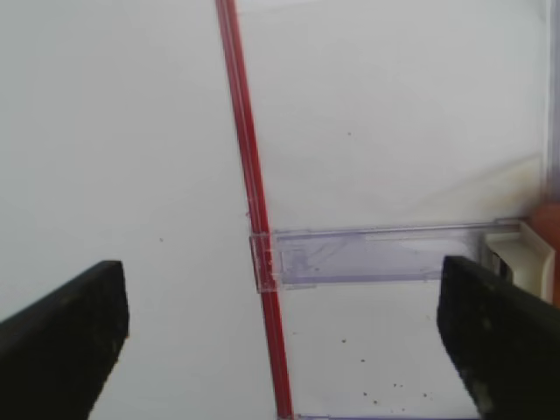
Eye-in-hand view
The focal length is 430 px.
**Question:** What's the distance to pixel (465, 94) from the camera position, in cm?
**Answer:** Approx. 22.5 cm

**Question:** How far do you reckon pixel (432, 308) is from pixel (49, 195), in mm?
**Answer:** Approx. 252 mm

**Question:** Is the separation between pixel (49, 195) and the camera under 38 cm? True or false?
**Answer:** True

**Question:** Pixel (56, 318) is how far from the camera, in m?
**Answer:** Approx. 0.087 m

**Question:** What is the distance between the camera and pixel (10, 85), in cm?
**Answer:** Approx. 25.9 cm

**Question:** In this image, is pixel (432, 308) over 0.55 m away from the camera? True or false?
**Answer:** False

